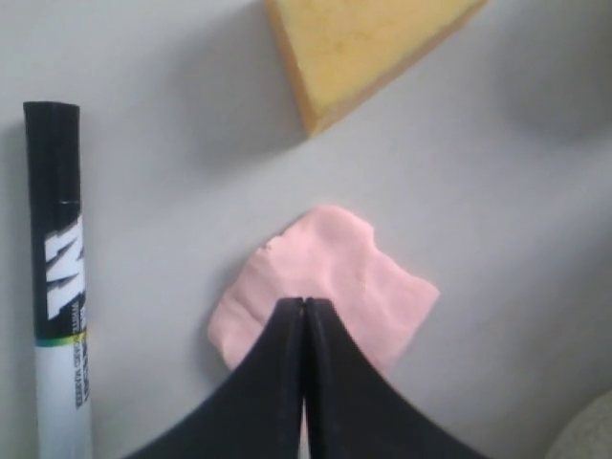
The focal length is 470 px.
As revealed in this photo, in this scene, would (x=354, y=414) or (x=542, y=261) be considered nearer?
(x=354, y=414)

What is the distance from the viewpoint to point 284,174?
162mm

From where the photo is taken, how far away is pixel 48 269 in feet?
0.48

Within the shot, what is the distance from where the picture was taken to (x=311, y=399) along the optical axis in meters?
0.09

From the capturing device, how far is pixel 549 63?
16.4 centimetres

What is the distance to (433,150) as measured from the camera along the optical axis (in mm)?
163

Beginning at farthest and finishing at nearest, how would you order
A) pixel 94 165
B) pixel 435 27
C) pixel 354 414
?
pixel 94 165 > pixel 435 27 > pixel 354 414

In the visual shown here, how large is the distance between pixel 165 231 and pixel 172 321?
0.03 m

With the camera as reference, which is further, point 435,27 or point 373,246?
point 373,246

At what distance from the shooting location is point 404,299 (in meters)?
0.16

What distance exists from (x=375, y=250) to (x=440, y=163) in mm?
37

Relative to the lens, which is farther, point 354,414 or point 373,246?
point 373,246

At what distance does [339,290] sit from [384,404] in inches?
3.34

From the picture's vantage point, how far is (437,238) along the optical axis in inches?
6.46

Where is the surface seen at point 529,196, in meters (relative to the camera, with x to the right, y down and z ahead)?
(0.078, -0.004, 0.165)

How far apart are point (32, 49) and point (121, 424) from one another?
5.09 inches

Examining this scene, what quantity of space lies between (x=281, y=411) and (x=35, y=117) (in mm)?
123

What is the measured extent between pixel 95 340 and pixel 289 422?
11.7 cm

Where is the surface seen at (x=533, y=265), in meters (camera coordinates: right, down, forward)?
(0.080, 0.020, 0.166)

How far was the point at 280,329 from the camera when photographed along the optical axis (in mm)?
97

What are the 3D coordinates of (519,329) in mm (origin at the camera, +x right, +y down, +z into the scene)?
(75, 42, 166)

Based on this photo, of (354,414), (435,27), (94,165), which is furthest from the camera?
(94,165)

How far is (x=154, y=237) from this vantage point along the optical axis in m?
0.16
